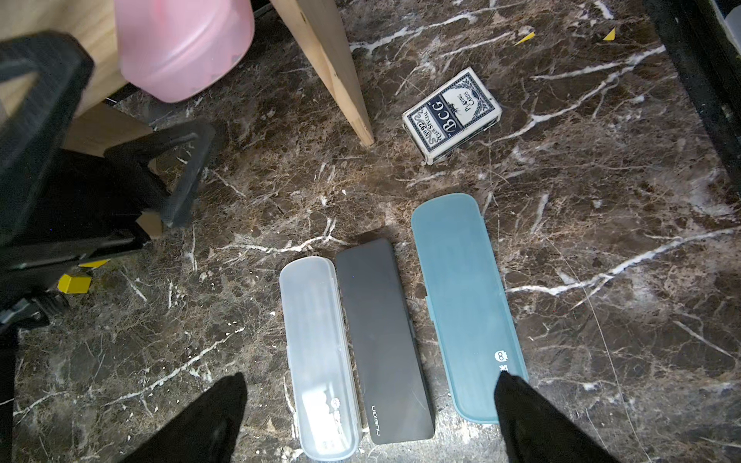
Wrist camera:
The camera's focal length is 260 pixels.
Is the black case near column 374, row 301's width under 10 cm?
Yep
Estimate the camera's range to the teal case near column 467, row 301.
Seen from the camera, the teal case near column 467, row 301 lies at a depth of 27.2 cm.
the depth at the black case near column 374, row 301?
Measured from the camera, the black case near column 374, row 301 is 29.3 cm away.
